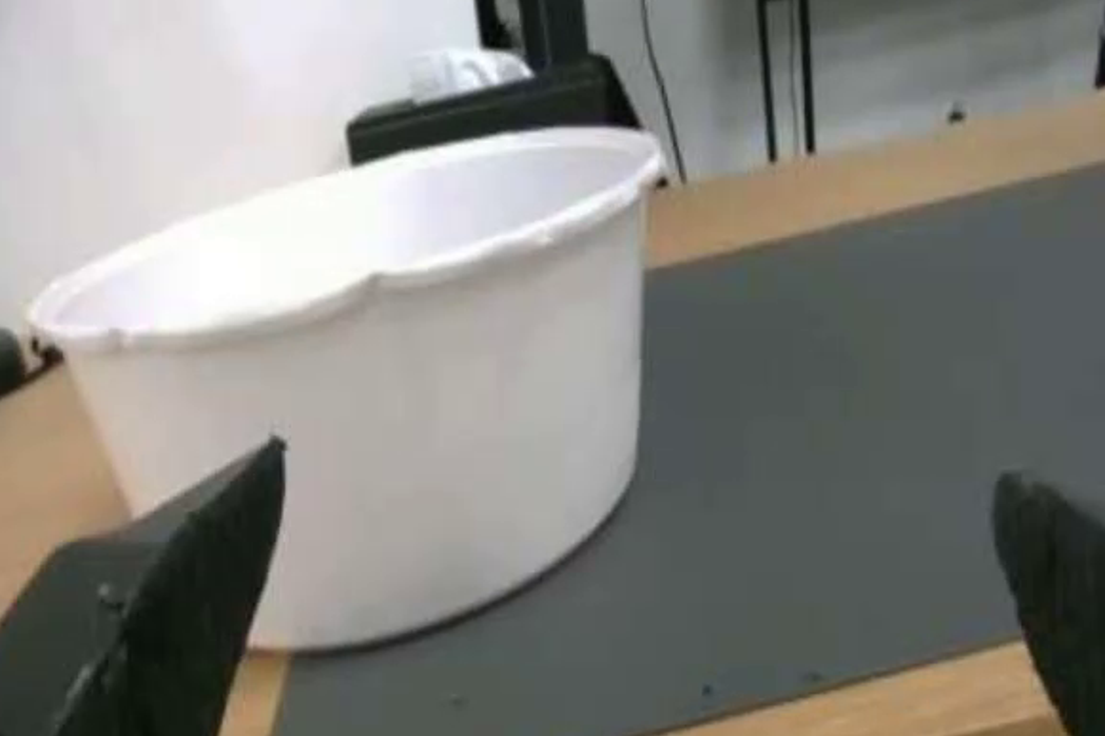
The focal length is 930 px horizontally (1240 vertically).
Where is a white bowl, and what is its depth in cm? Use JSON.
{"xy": [423, 318], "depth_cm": 26.3}
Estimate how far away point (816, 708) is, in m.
0.249
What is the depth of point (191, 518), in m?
0.104
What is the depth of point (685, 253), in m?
0.614
